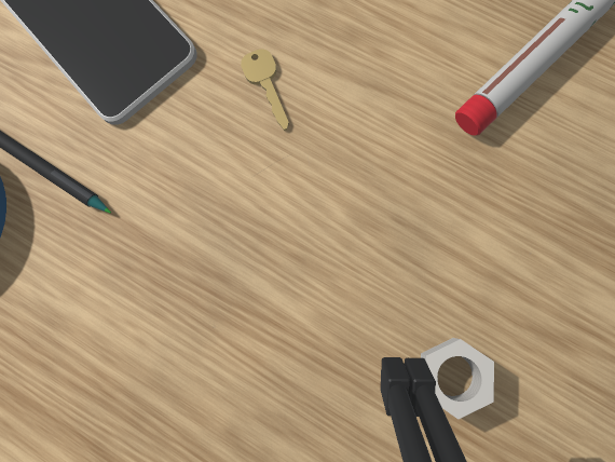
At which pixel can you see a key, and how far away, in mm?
(263, 77), 277 mm

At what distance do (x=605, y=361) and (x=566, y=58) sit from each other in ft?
0.544

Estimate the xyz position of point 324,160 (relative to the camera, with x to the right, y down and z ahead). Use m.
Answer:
(0.009, -0.040, 0.268)

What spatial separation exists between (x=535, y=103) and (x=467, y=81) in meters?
0.039

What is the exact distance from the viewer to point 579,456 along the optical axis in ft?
0.755

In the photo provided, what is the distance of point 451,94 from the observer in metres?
0.270

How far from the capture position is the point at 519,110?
0.869ft

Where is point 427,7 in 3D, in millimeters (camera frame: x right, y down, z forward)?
(71, -132, 281)

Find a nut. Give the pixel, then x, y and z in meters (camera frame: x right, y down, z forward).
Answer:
[479,381], at (0.083, 0.073, 0.227)

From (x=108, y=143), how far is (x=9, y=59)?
0.284ft

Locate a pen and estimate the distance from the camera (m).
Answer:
(36, 163), 0.272 m

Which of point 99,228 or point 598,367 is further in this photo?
point 99,228

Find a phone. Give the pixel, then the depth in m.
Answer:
[100, 37], 0.284 m

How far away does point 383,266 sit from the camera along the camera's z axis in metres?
0.255

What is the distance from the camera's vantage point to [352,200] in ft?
0.862

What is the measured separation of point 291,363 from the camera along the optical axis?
24.9 centimetres

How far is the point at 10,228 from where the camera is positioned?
0.901ft

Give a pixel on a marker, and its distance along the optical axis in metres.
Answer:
(538,54), 0.252 metres

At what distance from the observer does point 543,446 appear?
0.762 ft

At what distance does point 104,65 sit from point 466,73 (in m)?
0.209
